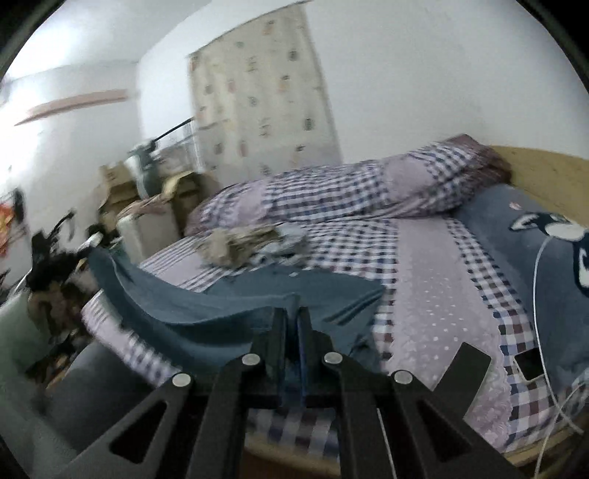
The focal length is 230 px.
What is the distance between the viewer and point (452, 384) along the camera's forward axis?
25.0cm

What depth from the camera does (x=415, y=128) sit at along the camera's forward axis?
1106 mm

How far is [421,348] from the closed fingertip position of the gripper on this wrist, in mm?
339

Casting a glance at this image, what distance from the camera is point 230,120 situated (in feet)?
5.191

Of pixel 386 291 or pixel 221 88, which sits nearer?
pixel 386 291

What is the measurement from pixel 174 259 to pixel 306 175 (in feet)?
2.838

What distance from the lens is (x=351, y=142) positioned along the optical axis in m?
1.328

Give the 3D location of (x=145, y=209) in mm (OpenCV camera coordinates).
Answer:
(-1080, -343, 1418)

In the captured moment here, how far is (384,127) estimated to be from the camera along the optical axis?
1.191m

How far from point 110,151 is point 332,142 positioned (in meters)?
2.259

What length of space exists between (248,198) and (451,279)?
1.089 meters

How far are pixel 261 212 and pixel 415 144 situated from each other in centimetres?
105.3

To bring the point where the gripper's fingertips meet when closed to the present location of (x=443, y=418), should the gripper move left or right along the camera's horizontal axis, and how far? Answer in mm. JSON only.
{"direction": "right", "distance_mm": 44}

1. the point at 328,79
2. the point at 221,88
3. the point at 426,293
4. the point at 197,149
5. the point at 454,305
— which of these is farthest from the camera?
the point at 197,149

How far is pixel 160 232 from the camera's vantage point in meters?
1.563

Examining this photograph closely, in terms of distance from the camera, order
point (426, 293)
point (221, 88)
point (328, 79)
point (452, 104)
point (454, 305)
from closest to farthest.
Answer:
point (454, 305)
point (426, 293)
point (452, 104)
point (328, 79)
point (221, 88)

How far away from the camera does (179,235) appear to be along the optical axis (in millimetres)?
1753

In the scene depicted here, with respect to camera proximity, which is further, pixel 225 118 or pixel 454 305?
pixel 225 118

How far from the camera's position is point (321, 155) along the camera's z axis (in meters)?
1.456

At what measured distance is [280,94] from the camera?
135.0 centimetres

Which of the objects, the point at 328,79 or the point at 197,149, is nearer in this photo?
the point at 328,79

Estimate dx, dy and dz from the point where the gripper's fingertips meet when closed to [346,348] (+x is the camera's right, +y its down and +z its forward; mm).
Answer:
(102, 137, 262)

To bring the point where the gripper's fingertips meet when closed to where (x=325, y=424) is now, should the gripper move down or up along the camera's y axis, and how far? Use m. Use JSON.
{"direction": "down", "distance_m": 0.217}

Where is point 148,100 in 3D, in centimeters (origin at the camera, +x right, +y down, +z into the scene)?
(-165.2, -179.2, 177.4)

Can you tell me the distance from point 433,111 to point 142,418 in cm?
164.9

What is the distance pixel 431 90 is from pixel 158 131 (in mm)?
2539

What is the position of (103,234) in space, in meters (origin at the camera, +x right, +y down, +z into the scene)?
(-1.705, -0.192, 1.547)
